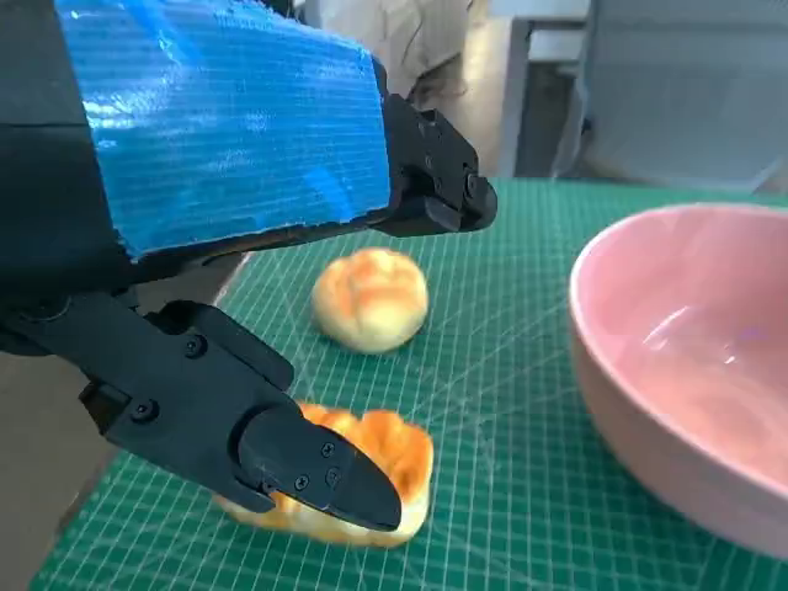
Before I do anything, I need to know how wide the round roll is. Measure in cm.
7.8 cm
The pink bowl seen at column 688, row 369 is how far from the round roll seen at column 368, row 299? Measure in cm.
19.8 cm
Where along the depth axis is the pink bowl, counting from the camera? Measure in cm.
28.6 cm
